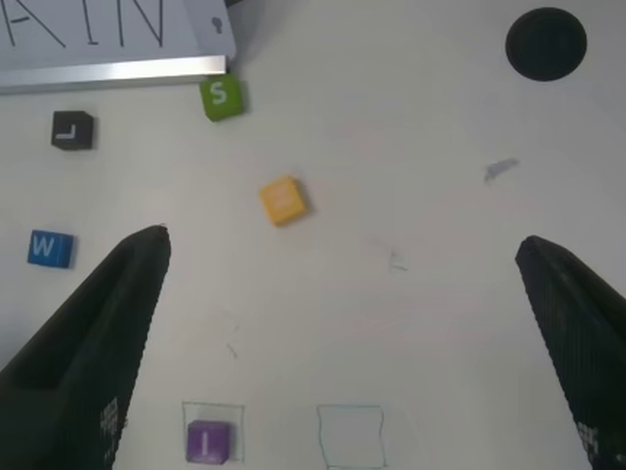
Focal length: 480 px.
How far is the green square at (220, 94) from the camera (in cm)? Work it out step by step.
Actual span: about 3.3 cm
Edges: (217, 76), (226, 118)
Span in the image = sqrt((226 - 217)^2 + (118 - 76)^2) = 43 px
Depth = focal length * actual span / span in the image = 480 * 3.3 / 43 = 36.8 cm
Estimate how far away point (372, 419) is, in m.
0.361
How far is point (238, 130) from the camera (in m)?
0.395
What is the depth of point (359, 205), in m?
0.375
